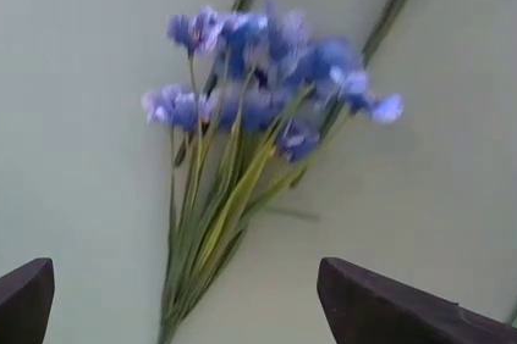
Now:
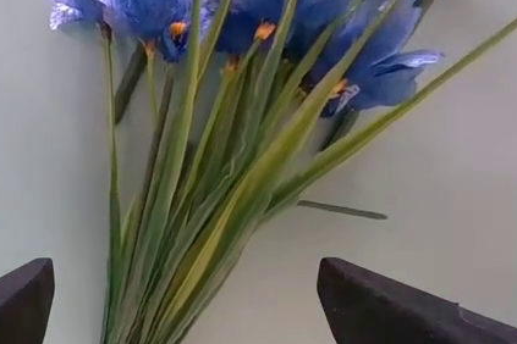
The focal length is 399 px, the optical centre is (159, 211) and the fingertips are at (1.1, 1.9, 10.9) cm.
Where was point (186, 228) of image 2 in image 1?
[204, 219]
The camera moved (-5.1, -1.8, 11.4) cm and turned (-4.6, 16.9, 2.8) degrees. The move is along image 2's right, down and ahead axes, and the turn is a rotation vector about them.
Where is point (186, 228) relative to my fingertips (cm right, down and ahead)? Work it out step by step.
Same point in image 1: (204, 219)
Lens distortion: small
With the camera's turn undone = (204, 219) rotated by (4.6, -16.9, -2.8) degrees = (85, 187)
Parallax in x = 85 - 186 = -101 px
Pixels from centre = 85 - 159 = -74 px
Depth = (focal length · move right - pixels from centre · move ahead) / parallax = (399 · (-5.1) - (-74) · 11.4) / (-101) = (-2034.9 - (-843.6)) / (-101) = -1191.3 / (-101) = 11.8 cm
Right of the camera = (x - centre x) · depth / focal length = (186 - 159) · 11.8 / 399 = 0.8 cm
Down from the camera = (y - centre y) · depth / focal length = (228 - 211) · 11.8 / 399 = 0.5 cm
Offset = (right, down, depth) - fingertips = (0.8, 0.5, 11.8) - (1.1, 1.9, 10.9) = (-0.3, -1.4, 0.9) cm
Between the fingers? maybe
